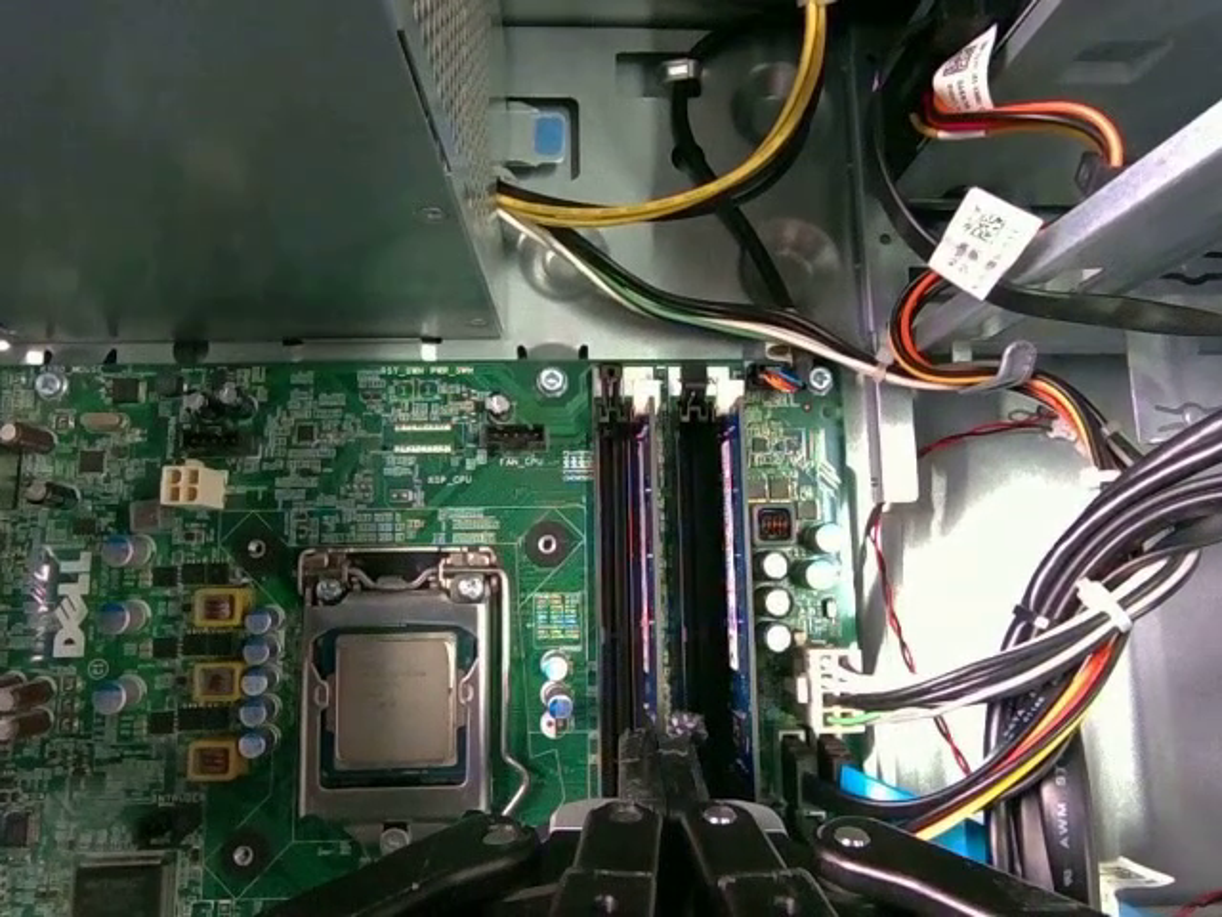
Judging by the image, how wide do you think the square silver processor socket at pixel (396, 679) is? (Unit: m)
0.029 metres
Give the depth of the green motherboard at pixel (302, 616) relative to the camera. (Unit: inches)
7.6 inches
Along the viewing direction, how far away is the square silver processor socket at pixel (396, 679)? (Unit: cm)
18.7 centimetres
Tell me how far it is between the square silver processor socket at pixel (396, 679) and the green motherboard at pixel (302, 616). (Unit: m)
0.030 metres
